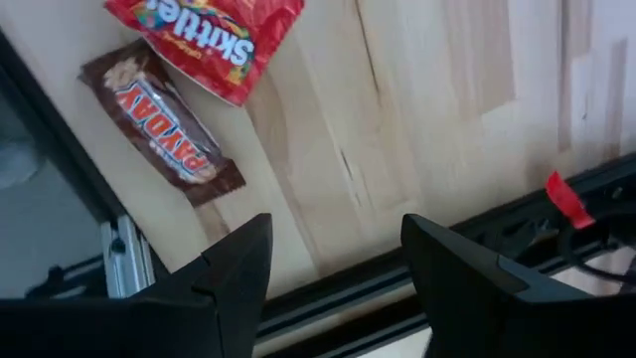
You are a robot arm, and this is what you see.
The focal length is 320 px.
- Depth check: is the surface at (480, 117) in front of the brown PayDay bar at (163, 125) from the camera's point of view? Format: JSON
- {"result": false}
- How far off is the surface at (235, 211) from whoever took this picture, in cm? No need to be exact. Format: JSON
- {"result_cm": 22}
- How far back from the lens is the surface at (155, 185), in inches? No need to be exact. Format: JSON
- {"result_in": 8}
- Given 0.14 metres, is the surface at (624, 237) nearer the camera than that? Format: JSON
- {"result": false}
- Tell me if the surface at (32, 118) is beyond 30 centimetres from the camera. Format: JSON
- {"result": false}
